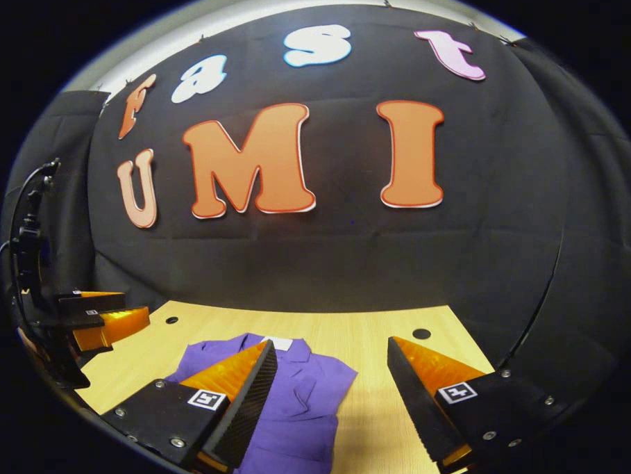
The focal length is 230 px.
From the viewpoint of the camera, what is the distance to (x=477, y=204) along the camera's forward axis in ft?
1.575

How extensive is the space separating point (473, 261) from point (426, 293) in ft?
0.625

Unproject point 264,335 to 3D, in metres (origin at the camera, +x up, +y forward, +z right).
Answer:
(-0.327, 0.593, -0.155)

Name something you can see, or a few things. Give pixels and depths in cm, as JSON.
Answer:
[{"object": "pale wooden table", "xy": [364, 325], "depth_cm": 61.7}]

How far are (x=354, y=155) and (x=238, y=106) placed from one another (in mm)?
327

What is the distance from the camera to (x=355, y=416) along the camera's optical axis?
283 millimetres

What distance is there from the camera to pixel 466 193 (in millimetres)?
474

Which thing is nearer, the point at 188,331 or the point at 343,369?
the point at 343,369

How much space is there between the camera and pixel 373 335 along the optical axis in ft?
1.850

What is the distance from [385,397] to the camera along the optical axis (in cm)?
32.5

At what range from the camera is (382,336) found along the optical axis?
1.809 feet

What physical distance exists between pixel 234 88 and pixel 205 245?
0.526 meters

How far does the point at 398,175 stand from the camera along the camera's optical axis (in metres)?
0.483

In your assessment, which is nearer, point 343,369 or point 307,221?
point 343,369

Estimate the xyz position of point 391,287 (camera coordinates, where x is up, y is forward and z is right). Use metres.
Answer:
(-0.169, 0.628, 0.226)

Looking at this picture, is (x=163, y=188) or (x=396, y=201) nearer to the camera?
(x=396, y=201)

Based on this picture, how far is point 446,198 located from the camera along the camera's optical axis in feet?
1.606

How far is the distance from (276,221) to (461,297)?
0.648 metres
